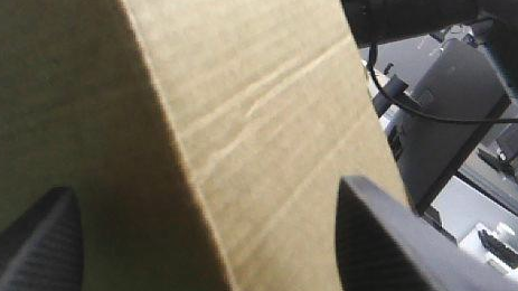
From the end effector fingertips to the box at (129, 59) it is 39 mm.
